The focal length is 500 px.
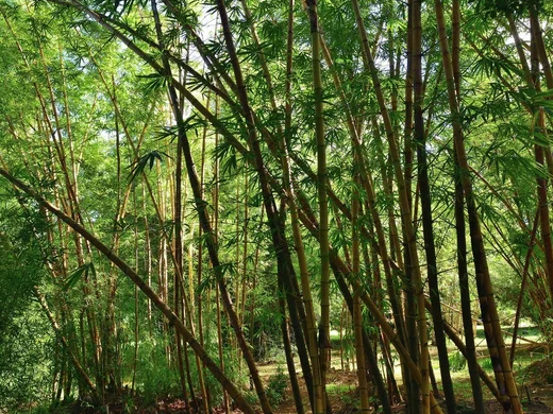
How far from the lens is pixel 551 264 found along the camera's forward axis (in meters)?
2.31

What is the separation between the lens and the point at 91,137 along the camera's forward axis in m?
6.16

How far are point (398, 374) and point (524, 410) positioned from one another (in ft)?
14.8

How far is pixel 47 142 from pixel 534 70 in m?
4.95

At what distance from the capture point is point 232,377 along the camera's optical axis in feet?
21.5

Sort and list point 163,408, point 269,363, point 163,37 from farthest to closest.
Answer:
point 269,363 > point 163,408 > point 163,37

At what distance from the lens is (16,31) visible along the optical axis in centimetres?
486

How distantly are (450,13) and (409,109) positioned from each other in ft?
5.35

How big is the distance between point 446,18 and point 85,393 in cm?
535

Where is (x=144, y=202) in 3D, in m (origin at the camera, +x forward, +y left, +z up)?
(6.00, 1.60, 0.06)

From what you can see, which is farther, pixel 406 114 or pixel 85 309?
pixel 85 309

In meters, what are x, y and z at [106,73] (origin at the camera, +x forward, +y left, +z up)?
(5.42, 1.85, 1.45)

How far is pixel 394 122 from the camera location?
278 cm

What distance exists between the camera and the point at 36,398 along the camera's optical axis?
5.09 metres

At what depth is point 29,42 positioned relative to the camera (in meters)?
4.86

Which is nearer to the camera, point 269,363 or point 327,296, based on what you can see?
point 327,296

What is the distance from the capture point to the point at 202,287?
93.2 inches

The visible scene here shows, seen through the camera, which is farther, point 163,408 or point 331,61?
point 163,408

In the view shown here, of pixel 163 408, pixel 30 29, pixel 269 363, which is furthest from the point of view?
pixel 269 363

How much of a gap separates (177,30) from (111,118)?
12.4 feet

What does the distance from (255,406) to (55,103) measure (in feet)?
14.8

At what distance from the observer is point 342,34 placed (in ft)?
9.38

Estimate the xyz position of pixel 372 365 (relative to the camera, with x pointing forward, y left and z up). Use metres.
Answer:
(2.74, -0.53, -0.88)
